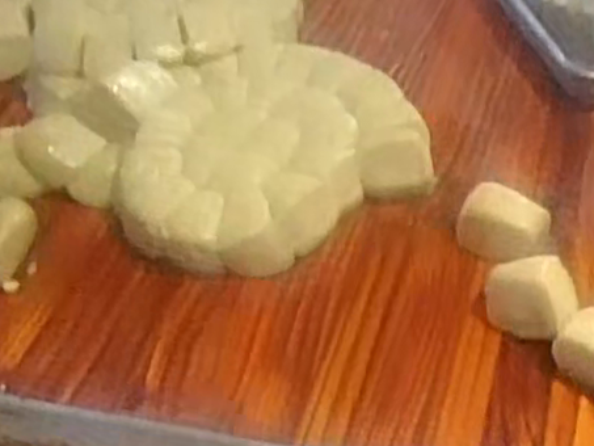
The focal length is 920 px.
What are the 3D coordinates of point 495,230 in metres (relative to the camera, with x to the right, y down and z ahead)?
(0.157, 0.006, 0.723)

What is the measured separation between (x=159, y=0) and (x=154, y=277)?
1.140 feet

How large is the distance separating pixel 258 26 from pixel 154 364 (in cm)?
40.0

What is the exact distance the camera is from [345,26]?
39.17 inches

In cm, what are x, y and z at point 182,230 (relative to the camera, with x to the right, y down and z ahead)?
(-8.8, 0.6, 73.3)

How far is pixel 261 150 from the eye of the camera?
2.605 feet

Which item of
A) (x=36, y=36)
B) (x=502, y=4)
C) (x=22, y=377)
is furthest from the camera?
(x=502, y=4)

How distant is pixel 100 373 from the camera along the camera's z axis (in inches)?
26.98

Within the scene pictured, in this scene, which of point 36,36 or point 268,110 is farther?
point 36,36

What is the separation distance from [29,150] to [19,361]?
0.21 meters

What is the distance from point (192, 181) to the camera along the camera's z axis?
77.0 centimetres

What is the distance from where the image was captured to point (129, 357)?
2.269ft

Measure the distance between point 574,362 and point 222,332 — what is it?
259mm

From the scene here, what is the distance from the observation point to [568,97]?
0.88m

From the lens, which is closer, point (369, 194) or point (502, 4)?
point (369, 194)

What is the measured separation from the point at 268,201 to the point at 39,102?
280 millimetres

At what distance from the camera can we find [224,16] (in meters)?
0.94

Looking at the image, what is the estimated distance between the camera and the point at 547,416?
0.62 m

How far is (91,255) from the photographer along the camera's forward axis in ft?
2.50

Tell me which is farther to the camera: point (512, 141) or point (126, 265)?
point (512, 141)

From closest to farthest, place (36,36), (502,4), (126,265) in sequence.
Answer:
(126,265) → (36,36) → (502,4)

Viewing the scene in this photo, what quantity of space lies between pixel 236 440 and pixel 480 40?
22.30 inches

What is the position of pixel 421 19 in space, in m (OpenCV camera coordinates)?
(0.142, -0.234, 1.049)
